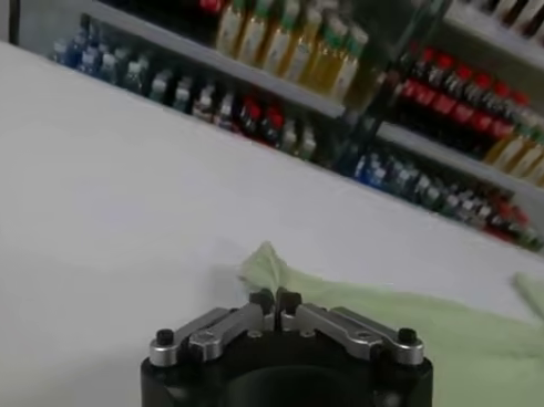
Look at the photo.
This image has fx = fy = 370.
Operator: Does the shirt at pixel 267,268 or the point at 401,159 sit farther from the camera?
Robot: The point at 401,159.
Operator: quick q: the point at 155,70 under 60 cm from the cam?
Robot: No.
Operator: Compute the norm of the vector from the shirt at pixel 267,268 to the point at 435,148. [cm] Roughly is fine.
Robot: 109 cm.
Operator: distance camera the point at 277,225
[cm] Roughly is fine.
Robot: 31 cm.
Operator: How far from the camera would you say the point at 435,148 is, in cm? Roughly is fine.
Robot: 120 cm.
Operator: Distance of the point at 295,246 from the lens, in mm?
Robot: 303 mm.
